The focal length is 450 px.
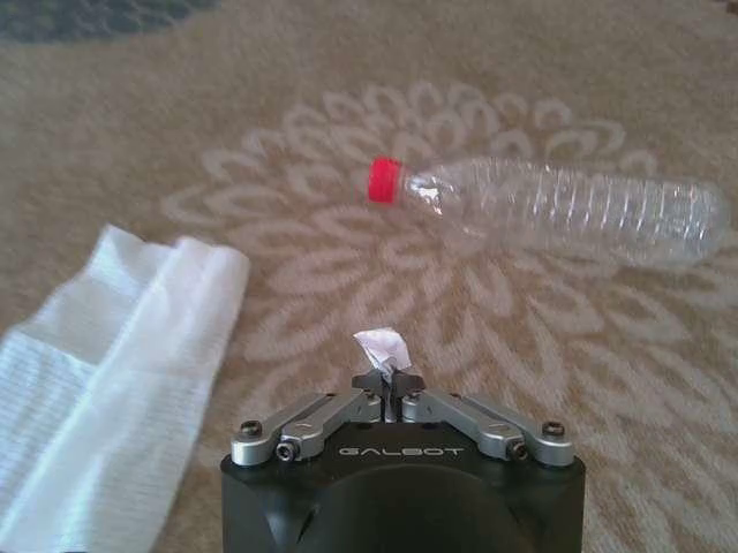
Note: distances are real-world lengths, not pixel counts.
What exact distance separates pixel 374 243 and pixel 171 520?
8.23 inches

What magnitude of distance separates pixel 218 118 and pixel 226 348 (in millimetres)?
246

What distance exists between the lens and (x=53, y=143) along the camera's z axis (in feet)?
1.275

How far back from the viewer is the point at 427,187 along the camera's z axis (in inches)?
12.29

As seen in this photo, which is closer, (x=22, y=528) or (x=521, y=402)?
(x=22, y=528)

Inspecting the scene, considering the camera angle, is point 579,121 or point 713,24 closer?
point 579,121

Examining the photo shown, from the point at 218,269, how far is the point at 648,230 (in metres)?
0.277

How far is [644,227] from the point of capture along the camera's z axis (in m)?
0.283

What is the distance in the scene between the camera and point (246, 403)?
0.255m

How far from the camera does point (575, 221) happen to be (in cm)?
29.3

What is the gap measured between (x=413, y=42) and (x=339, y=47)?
0.284ft

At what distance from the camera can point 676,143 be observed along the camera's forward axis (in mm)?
416

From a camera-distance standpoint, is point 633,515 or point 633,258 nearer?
point 633,515

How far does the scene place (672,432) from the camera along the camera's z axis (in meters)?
0.251

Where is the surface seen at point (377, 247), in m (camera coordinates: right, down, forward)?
(0.011, -0.024, 0.328)

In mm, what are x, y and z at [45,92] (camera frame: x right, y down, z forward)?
(-309, -183, 434)

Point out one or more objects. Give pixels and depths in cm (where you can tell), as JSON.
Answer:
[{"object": "red cap", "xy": [383, 181], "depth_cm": 31.0}, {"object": "folded white napkin", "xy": [103, 380], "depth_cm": 24.1}, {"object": "small white paper scrap", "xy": [382, 345]}]

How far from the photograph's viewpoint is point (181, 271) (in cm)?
29.1
